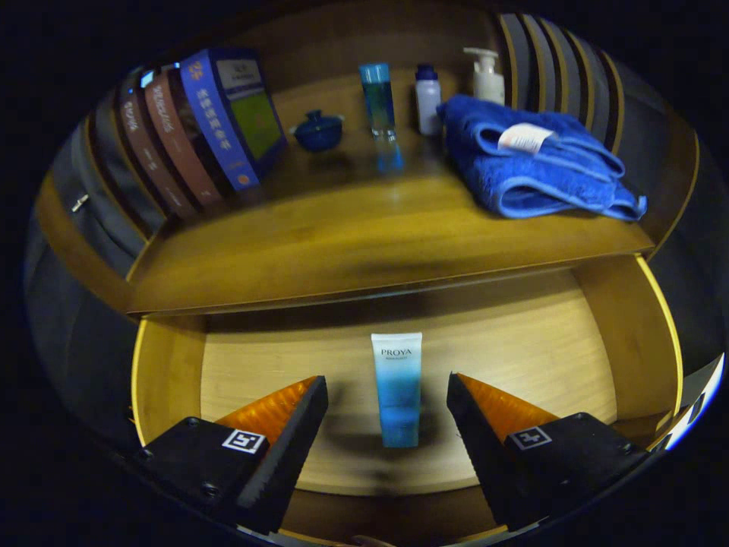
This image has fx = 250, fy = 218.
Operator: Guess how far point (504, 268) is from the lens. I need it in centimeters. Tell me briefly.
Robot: I'd say 13.6 cm.
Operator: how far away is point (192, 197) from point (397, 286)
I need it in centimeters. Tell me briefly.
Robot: The distance is about 30.0 cm.
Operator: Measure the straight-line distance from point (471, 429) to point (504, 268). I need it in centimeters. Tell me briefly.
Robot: Around 10.7 cm.
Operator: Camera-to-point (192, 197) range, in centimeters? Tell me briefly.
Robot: Roughly 25.7 cm from the viewpoint.
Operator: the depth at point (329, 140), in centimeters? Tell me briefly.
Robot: Approximately 28.2 cm.
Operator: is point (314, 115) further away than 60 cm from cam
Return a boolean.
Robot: false
